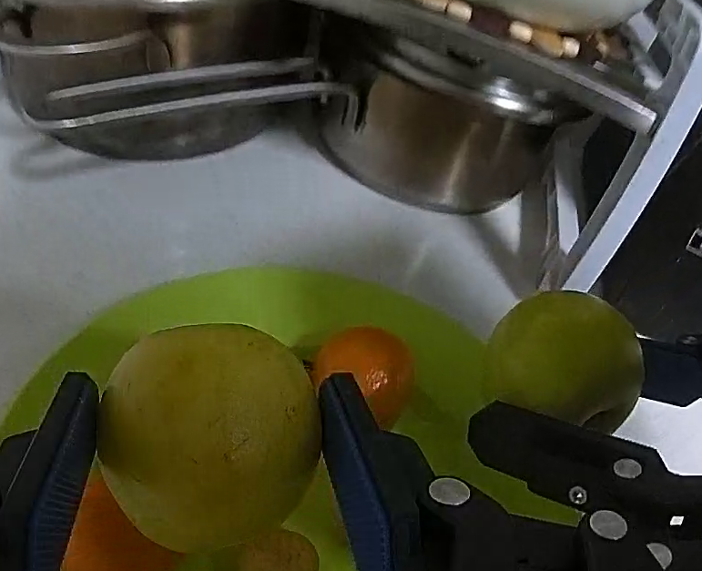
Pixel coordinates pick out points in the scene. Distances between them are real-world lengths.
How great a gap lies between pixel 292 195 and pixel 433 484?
23.7 cm

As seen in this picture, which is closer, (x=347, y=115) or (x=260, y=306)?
(x=260, y=306)

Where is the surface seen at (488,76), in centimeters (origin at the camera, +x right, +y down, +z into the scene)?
(7.1, -9.8, 25.5)

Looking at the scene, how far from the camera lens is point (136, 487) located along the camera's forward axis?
0.323 feet

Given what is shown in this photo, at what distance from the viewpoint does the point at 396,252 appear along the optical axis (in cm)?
29.6

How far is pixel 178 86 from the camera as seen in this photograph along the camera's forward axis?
9.19 inches

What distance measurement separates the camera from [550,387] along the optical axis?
0.14 metres

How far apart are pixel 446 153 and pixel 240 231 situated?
0.12 meters

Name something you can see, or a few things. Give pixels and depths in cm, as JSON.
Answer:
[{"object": "green plate", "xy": [214, 294], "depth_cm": 22.4}, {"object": "yellow-green pear", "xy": [209, 435], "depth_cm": 9.8}]

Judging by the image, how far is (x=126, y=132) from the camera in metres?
0.27

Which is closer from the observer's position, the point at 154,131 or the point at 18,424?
the point at 18,424

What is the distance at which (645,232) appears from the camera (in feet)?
0.89

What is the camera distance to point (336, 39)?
28.3 cm

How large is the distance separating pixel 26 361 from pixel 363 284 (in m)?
0.15

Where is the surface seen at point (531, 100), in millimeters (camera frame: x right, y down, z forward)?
(94, -88, 261)

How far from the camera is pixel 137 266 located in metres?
0.25

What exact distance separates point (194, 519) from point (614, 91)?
0.21 metres

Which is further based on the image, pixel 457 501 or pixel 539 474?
pixel 539 474
